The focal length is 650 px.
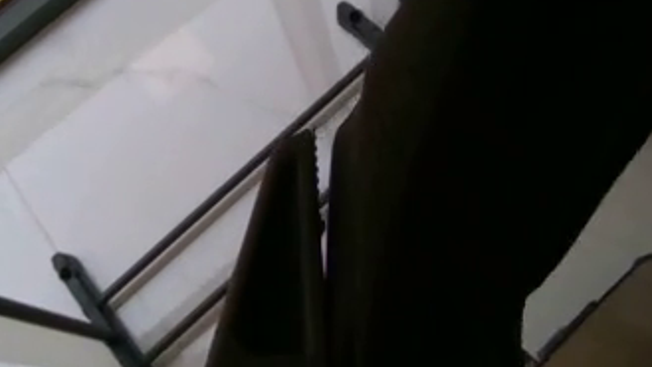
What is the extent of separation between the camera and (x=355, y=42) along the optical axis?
100.7 cm

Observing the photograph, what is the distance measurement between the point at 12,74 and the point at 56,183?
8.78 inches

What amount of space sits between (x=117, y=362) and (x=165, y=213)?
0.732 ft

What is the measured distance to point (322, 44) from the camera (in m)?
1.014

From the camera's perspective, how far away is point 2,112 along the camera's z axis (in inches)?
40.93

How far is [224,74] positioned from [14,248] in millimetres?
424

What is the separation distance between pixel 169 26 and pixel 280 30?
18.7 cm

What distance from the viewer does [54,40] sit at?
3.495ft

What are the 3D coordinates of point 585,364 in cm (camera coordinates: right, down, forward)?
(27.9, 19.5, 73.3)

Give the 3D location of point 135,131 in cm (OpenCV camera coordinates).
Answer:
(-30.0, -8.2, 100.2)

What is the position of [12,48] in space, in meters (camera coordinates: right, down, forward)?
(-0.532, -0.230, 1.057)

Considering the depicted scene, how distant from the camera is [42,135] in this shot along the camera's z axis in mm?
1018

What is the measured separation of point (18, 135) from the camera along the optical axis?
40.25 inches

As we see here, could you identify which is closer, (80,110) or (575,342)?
(575,342)

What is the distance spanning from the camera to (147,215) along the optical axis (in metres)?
0.961

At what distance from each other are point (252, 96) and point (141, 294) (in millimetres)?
342

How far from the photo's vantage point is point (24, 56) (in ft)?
3.483

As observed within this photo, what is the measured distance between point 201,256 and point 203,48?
0.336 meters

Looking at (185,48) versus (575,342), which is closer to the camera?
(575,342)

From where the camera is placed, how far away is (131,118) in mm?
1008
